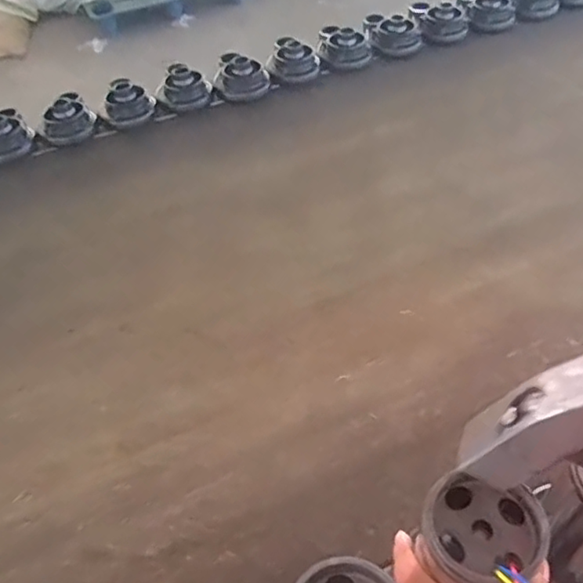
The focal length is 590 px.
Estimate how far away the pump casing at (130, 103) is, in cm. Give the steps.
Opposite edges: (103, 104), (156, 104)
True span ≈ 10.9 cm
Span in the image = 156 − 103 = 53 px
Depth = focal length × true span ÷ span in the image = 590 × 10.9 ÷ 53 = 121.3 cm
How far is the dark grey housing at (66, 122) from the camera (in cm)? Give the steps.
Opposite edges: (42, 119), (96, 119)
True span ≈ 11.1 cm
Span in the image = 96 − 42 = 54 px
Depth = focal length × true span ÷ span in the image = 590 × 11.1 ÷ 54 = 121.3 cm
